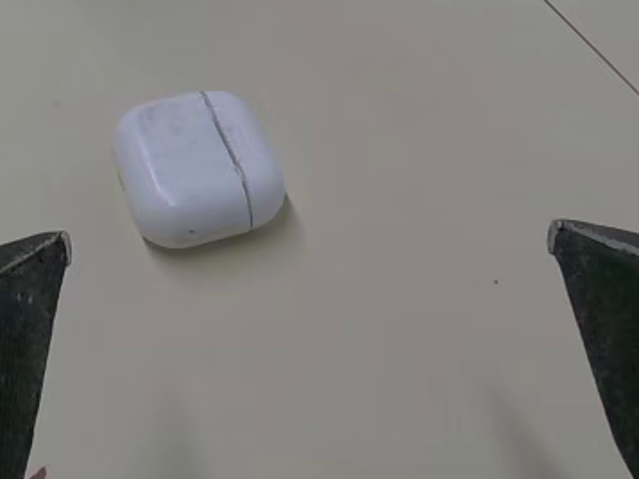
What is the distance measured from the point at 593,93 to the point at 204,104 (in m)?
0.154

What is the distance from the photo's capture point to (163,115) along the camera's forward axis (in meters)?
0.206

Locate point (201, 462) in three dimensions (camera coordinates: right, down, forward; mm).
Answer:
(-28, 52, 165)

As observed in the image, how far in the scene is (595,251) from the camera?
0.095 m

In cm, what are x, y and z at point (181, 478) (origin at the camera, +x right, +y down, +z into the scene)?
(-3.2, 5.4, 16.1)

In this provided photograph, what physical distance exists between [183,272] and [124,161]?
0.121 feet

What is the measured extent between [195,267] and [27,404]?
0.395 feet

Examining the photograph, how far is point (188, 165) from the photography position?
0.196 meters

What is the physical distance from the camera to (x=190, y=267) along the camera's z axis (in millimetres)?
203

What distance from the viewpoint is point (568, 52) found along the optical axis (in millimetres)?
286

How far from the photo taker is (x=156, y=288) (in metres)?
0.197

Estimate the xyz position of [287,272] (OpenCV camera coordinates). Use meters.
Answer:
(-0.010, 0.010, 0.206)

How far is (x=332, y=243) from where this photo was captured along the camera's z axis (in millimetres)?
213

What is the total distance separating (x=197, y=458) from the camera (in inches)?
6.50

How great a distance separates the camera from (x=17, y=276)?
0.266ft

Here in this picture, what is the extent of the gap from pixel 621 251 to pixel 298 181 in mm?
146
